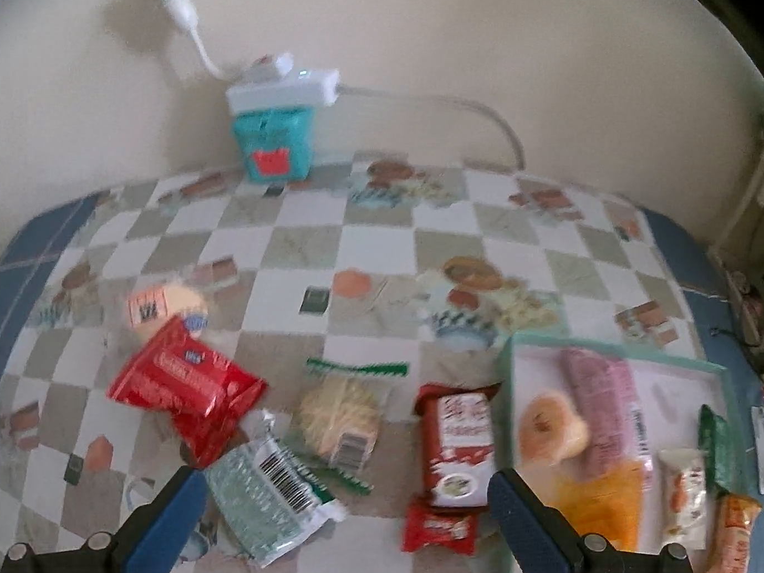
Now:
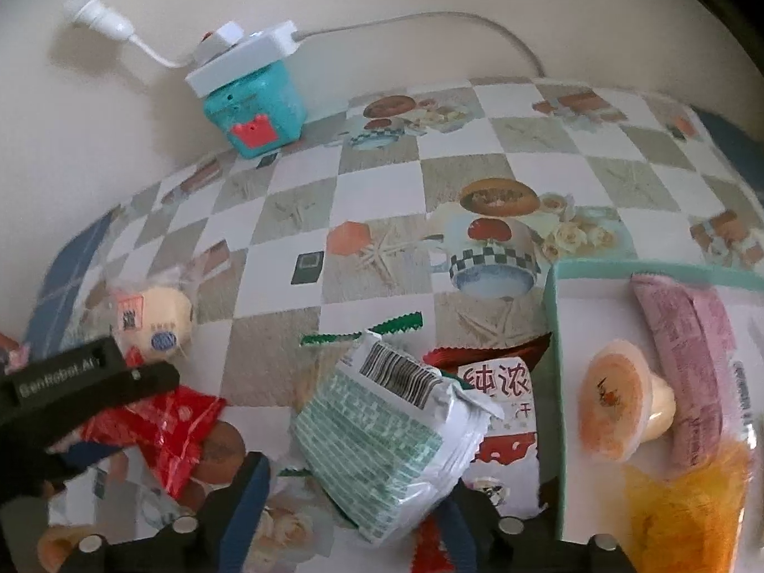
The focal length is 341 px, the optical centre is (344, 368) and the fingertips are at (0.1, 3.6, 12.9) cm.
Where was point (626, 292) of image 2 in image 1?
[559, 357]
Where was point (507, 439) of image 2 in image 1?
[472, 449]
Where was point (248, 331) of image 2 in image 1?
[256, 345]
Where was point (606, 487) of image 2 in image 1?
[541, 485]
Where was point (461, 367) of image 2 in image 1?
[442, 398]
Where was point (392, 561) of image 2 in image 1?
[384, 541]
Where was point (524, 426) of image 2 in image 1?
[484, 441]
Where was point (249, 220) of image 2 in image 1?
[258, 244]
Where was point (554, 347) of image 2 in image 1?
[507, 390]
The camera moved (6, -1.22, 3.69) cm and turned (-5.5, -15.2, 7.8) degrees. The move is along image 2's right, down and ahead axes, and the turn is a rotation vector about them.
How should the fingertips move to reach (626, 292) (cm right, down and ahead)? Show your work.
Match in image 1: (559, 357)
Lens distortion: too large to triangulate
Estimated depth: about 12.7 cm
Right of the camera: about 14.5 cm
Down from the camera: about -3.9 cm
From the fingertips = (right, down, depth) - fingertips = (14.5, -3.9, 12.7) - (0.1, 3.6, 12.9) = (14.4, -7.5, -0.2) cm
Between the fingers? no
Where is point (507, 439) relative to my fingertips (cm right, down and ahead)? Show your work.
Match in image 1: (472, 449)
Lens distortion: large, but it mostly cancels out here
Corrected for the turn = (472, 449) rotated by (5.5, 15.2, -7.8) degrees = (596, 398)
Disparity in x = 596 - 507 = 89 px
Pixels from centre = 596 - 344 = 252 px
Depth = (focal length * move right - pixels from centre * move ahead) / disparity = (341 * 6 - 252 * 3.69) / 89 = (2046 - 929.88) / 89 = 1116.12 / 89 = 12.5 cm
Right of the camera: about 6.5 cm
Down from the camera: about 2.9 cm
From the fingertips = (right, down, depth) - fingertips = (6.5, 2.9, 12.5) - (0.1, 3.6, 12.9) = (6.4, -0.7, -0.4) cm
Between the fingers? no
